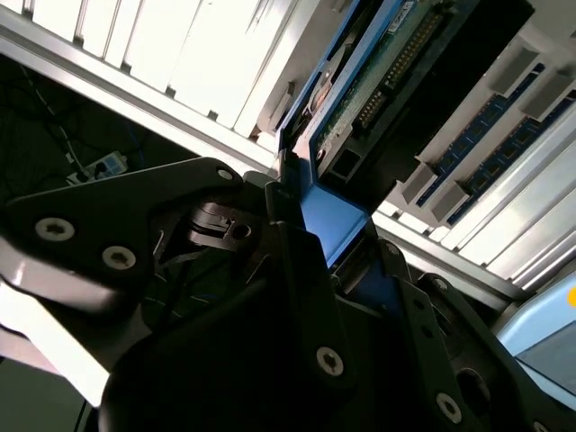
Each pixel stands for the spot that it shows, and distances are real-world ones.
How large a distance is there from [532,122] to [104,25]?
1.139 ft

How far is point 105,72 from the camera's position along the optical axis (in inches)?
11.53

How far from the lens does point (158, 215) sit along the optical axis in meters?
0.085

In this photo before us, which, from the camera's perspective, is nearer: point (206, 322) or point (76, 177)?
point (206, 322)

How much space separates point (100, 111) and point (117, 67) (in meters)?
0.986

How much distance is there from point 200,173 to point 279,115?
0.203 m

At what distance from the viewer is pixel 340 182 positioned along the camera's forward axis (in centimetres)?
12.4

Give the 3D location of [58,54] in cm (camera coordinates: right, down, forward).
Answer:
(-18.7, -13.1, 28.7)

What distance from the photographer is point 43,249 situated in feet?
0.201

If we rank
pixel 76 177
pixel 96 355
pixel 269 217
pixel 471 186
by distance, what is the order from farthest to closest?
pixel 76 177 > pixel 471 186 > pixel 269 217 > pixel 96 355

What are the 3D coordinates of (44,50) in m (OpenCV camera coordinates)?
(-0.198, -0.134, 0.288)

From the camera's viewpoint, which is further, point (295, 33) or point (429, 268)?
point (429, 268)

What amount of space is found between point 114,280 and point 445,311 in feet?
0.318

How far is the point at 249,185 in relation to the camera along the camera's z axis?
0.392ft

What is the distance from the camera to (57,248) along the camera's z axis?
0.063 metres

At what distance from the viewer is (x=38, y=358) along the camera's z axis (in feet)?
0.243

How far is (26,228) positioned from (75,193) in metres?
0.015

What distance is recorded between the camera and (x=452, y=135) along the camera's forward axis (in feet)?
0.991

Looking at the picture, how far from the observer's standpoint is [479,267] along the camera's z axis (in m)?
0.383

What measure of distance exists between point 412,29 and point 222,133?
8.88 inches

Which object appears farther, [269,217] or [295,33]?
[295,33]

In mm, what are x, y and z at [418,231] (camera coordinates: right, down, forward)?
(135, 18, 363)

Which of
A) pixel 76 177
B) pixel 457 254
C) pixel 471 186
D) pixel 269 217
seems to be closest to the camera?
pixel 269 217
